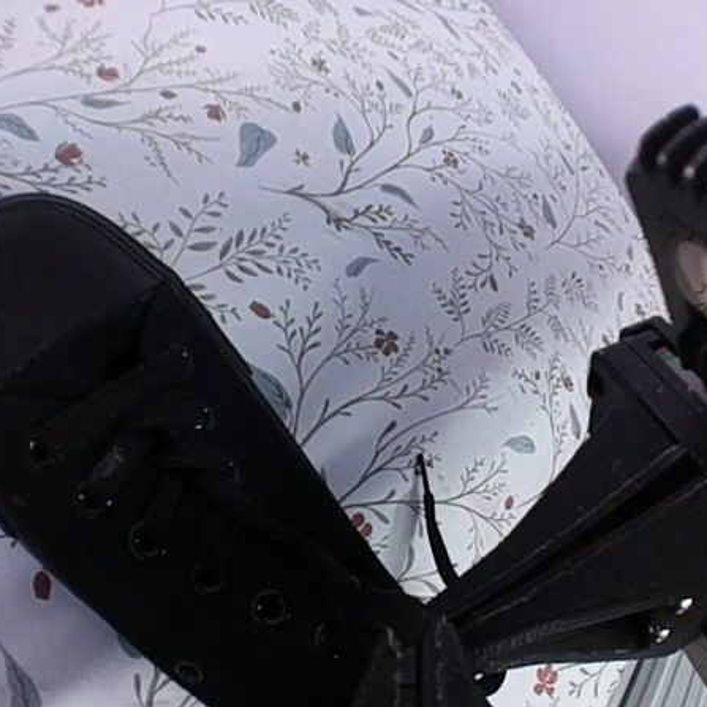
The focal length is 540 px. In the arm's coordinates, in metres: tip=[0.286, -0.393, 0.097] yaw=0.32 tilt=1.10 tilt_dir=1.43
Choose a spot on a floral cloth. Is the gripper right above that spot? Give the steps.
Floral cloth: pixel (361, 174)
Going straight down, the gripper lands at: (322, 640)
Gap right in the picture ≈ 0.033 m
Gap up in the picture ≈ 0.224 m
Picture right, in the arm's axes = (cos(yaw), sin(yaw)) = (cos(0.32), sin(0.32)) = (0.949, 0.315)
Picture up, in the arm's axes = (-sin(yaw), cos(yaw)) = (-0.315, 0.949)
Move = gap right × picture right + gap up × picture up = 0.033 × (0.949, 0.315) + 0.224 × (-0.315, 0.949) = (-0.039, 0.223) m
Target = tip + move = (0.286, -0.393) + (-0.039, 0.223) = (0.247, -0.170) m
Length of the move = √((-0.039)² + 0.223²) = 0.226 m
Lined up (within 0.02 m)? 0.226 ≥ 0.02, so no
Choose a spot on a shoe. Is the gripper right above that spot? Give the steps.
Shoe: pixel (111, 427)
Going straight down, the gripper lands at: (322, 640)
Gap right in the picture ≈ -0.056 m
Gap up in the picture ≈ 0.043 m
Picture right, in the arm's axes = (cos(yaw), sin(yaw)) = (cos(0.32), sin(0.32)) = (0.949, 0.315)
Picture up, in the arm's axes = (-sin(yaw), cos(yaw)) = (-0.315, 0.949)
Move = gap right × picture right + gap up × picture up = -0.056 × (0.949, 0.315) + 0.043 × (-0.315, 0.949) = (-0.067, 0.023) m
Target = tip + move = (0.286, -0.393) + (-0.067, 0.023) = (0.219, -0.370) m
Length of the move = √((-0.067)² + 0.023²) = 0.071 m
Lined up (within 0.02 m)? 0.071 ≥ 0.02, so no
